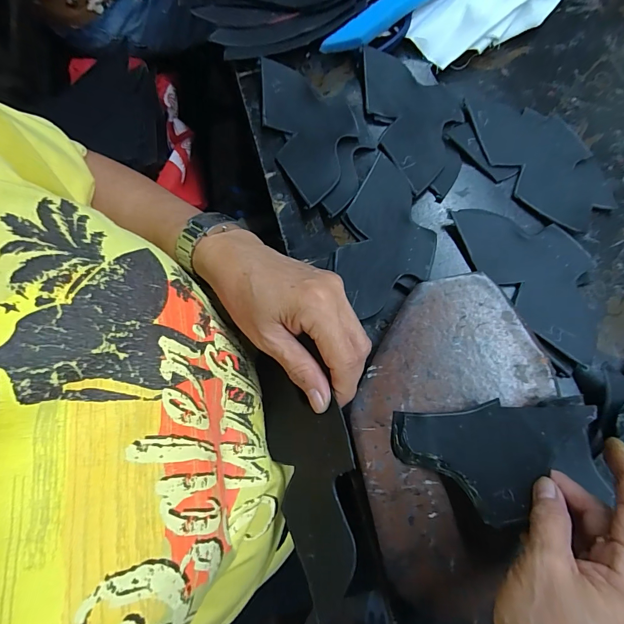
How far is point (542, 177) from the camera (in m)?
0.37
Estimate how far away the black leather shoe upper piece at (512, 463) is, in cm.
27.5
